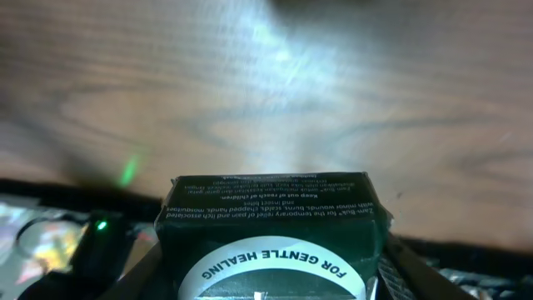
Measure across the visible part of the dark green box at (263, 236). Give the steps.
Real size ≈ 5.6 cm
Opposite edges: (157, 236), (386, 236)
Size in pixels = 386 − 157 = 229 px
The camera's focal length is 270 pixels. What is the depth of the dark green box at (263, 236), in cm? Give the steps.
Distance from the camera = focal length × real size ÷ size in pixels = 270 × 5.6 ÷ 229 = 6.6 cm
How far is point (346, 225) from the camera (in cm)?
6.3
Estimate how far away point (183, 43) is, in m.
0.138
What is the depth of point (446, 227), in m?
0.249
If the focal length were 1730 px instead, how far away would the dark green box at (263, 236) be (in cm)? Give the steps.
Distance from the camera = focal length × real size ÷ size in pixels = 1730 × 5.6 ÷ 229 = 42.3 cm
